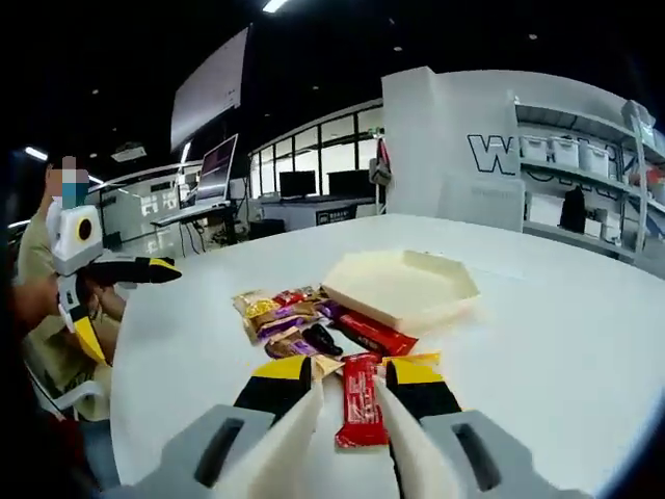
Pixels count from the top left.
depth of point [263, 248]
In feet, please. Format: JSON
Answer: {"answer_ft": 1.8}
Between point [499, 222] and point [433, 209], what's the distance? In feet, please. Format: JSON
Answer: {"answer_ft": 5.5}
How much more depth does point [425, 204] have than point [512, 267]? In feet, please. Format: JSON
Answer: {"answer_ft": 6.8}
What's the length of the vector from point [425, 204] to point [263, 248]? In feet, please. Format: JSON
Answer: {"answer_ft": 7.6}
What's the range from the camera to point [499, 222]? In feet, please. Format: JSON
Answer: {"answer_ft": 2.7}
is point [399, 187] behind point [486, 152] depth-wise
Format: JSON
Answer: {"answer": true}
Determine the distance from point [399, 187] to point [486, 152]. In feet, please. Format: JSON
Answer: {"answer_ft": 3.9}
